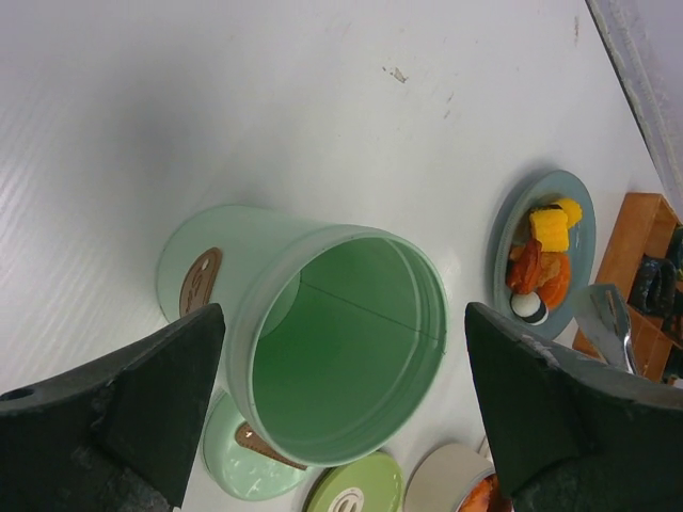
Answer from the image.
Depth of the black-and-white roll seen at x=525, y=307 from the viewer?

476 mm from the camera.

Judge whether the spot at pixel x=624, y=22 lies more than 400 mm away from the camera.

Yes.

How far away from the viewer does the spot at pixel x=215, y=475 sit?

The camera is 301 mm from the spot at pixel x=215, y=475.

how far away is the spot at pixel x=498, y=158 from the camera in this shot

Depth: 448 mm.

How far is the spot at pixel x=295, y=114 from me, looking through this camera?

Estimated at 304 mm.

